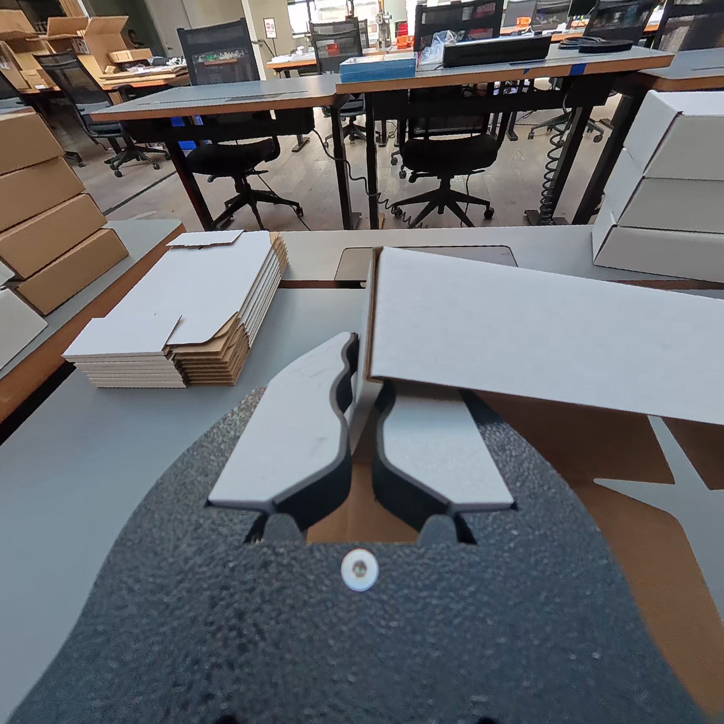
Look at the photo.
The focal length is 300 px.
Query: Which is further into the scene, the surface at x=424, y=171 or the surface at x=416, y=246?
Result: The surface at x=424, y=171
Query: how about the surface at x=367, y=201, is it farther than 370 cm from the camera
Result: No
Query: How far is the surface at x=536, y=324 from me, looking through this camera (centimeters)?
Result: Around 9.3 cm
